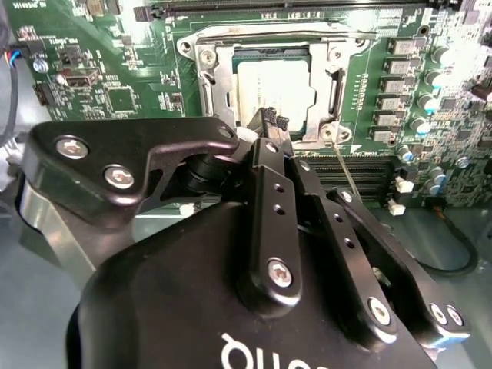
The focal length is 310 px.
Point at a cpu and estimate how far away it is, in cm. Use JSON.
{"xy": [275, 91], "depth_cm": 17.4}
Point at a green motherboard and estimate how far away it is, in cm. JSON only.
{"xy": [123, 73], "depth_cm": 18.0}
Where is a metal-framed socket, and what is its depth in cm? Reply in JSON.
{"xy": [206, 84], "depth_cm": 17.5}
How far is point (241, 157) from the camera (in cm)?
12.5
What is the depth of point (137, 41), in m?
0.169
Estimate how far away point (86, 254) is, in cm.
6.7
